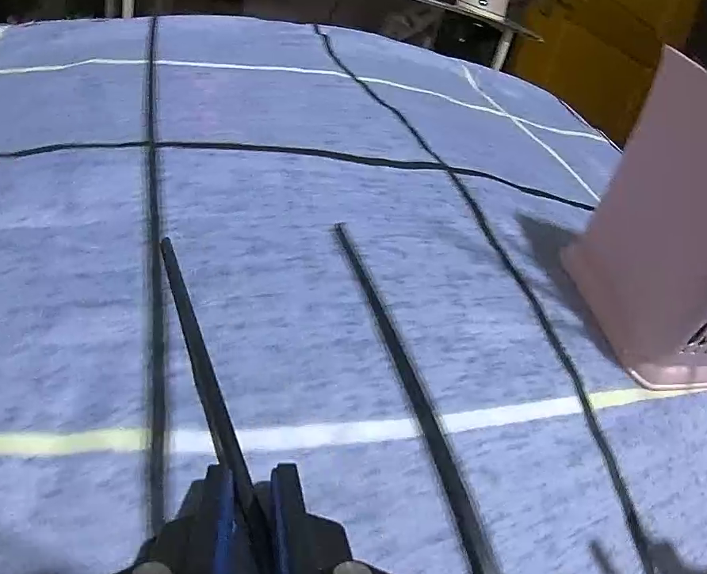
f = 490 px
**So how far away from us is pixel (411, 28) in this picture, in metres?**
Looks like 1.424 m.

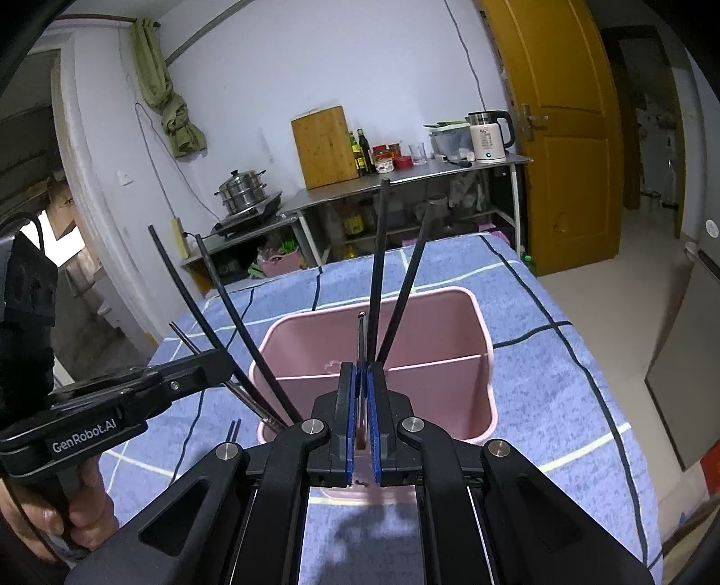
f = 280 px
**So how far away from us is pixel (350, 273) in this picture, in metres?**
Looks like 0.516 m.

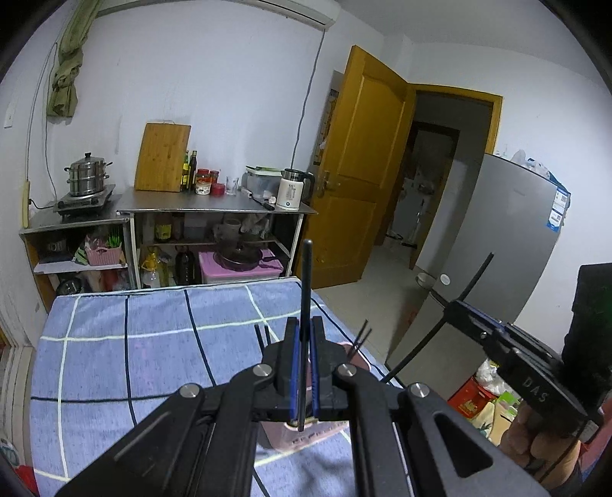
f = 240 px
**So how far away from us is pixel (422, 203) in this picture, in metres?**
Looks like 3.656 m.

